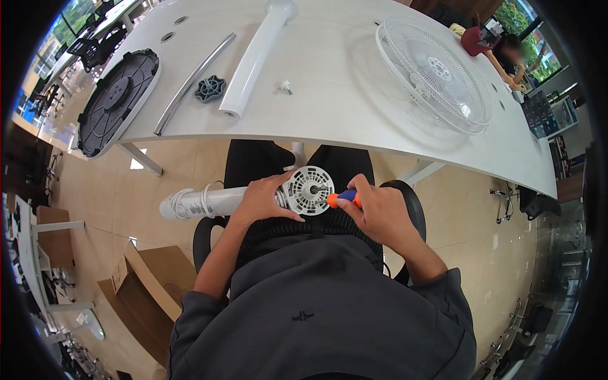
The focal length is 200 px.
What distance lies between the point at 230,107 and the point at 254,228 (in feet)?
0.97

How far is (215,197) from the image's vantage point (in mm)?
445

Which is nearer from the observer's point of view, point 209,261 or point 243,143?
point 209,261

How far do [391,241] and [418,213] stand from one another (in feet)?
0.91

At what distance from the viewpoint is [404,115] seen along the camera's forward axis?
1.369 ft

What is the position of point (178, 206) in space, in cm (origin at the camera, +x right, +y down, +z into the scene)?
(-33.3, 4.0, 44.9)

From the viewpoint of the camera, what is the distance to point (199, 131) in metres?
0.37

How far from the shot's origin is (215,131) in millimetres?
371

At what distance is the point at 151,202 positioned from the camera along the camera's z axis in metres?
1.07

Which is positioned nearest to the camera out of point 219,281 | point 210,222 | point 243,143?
point 219,281

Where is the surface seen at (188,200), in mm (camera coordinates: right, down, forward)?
(-299, 23, 452)

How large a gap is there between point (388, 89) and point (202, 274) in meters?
0.64

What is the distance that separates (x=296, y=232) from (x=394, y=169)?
44.02 inches

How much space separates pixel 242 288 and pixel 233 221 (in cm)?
14.1

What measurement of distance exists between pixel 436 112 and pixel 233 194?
0.52m

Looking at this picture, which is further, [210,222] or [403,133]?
[210,222]

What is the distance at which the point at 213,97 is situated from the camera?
1.202ft

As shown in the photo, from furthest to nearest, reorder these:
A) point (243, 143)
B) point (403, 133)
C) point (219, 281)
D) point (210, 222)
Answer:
1. point (243, 143)
2. point (210, 222)
3. point (403, 133)
4. point (219, 281)

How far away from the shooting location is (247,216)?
15.26 inches

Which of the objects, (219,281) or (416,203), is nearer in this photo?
(219,281)

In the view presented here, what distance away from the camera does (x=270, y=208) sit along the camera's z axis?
15.91 inches

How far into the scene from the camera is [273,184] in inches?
16.15

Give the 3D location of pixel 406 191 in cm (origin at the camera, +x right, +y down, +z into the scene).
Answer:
(30.0, 0.0, 50.3)
